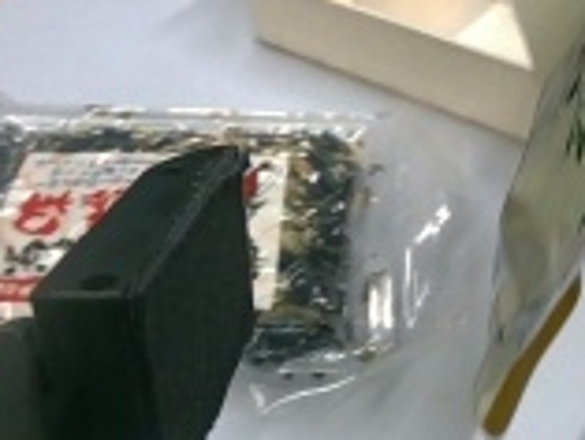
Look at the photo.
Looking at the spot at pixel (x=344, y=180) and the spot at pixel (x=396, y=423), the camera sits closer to the spot at pixel (x=396, y=423).
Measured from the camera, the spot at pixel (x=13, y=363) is 7.7 centimetres away.
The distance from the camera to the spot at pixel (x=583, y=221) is 20.6 centimetres.
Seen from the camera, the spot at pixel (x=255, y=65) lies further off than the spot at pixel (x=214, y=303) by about 37.9 centimetres.
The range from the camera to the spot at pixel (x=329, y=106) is 44.3 centimetres.
